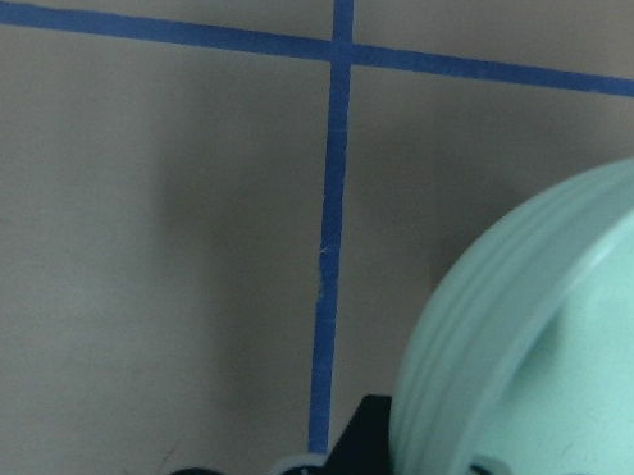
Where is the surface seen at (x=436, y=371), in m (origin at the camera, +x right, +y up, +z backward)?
(0.024, -0.027, -0.117)

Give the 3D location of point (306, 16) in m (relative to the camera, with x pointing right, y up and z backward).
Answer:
(-0.005, 0.101, -0.269)

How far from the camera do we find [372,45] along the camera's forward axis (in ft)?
0.91

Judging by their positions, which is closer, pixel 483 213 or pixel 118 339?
pixel 118 339

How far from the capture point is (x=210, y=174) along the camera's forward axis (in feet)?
0.86

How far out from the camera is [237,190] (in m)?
0.27

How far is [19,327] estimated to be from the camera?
25.0 centimetres

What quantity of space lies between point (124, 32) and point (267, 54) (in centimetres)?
6.0

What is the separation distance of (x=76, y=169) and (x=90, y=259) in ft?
0.12

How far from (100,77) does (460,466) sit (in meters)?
0.21

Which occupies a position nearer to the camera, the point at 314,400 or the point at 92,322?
the point at 92,322

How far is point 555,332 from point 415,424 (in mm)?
63

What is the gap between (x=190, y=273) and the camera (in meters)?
0.27

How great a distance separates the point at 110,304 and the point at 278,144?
0.10 m

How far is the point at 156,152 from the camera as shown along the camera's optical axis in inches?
10.12

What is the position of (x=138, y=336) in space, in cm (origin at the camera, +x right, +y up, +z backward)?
(-7.7, -4.2, -26.2)

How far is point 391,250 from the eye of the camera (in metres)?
0.29

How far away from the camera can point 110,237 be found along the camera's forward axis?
25.6 centimetres

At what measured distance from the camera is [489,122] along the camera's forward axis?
29.4cm

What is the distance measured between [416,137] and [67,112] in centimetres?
15.6
